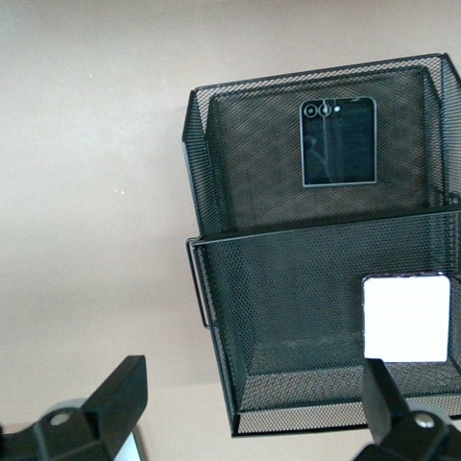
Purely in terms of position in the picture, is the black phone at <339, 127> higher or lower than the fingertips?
Higher
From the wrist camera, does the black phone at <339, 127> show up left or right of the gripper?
Right
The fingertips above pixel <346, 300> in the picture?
No
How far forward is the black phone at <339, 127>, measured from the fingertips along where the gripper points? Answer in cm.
20.6 cm
